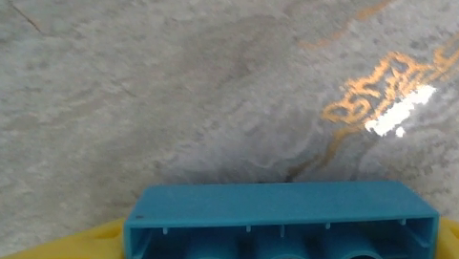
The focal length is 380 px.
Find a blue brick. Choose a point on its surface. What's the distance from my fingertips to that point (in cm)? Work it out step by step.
Where the fingertips would meet: at (282, 239), depth ≈ 9.3 cm
Blue brick: at (273, 205), depth ≈ 8.2 cm
Forward = object depth − fingertip depth = 8.2 − 9.3 = -1.1 cm
Right of the fingertips ≈ -0.2 cm
Down from the fingertips ≈ -1.2 cm
Straight-line distance = √(forward² + right² + down²) = √((-1.1)² + (-0.2)² + (-1.2)²) = 1.6 cm
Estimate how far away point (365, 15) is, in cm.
9.5
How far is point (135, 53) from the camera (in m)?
0.091
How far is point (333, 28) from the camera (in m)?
0.095
